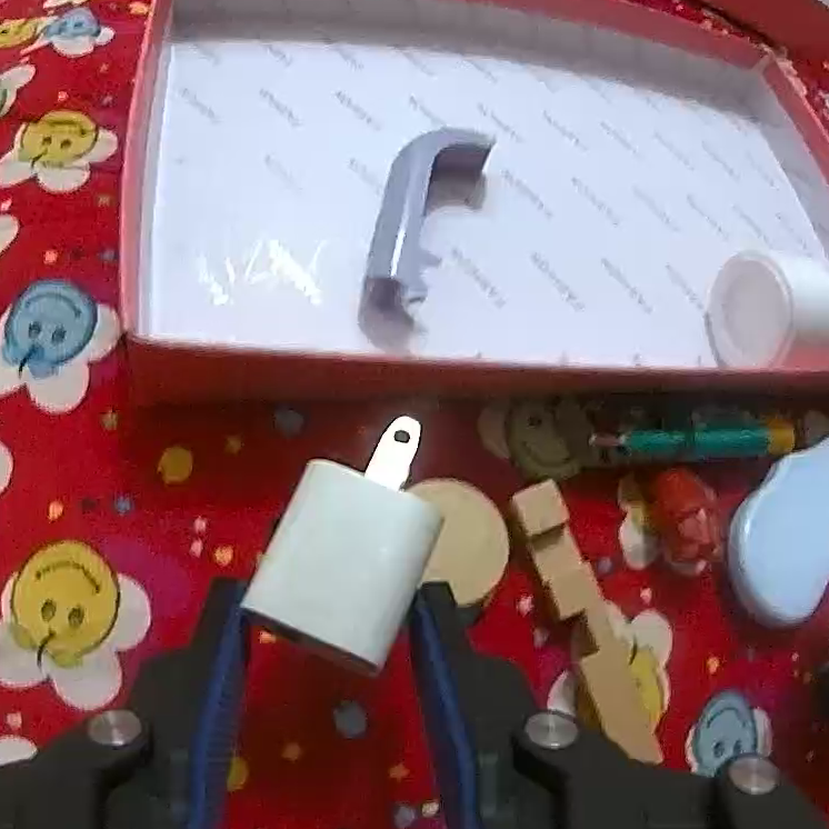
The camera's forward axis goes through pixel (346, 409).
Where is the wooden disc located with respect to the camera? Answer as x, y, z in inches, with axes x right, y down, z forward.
[1.3, 1.2, 5.9]
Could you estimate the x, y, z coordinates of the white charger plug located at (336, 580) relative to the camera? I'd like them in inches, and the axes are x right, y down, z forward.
[0.1, 1.0, 4.1]
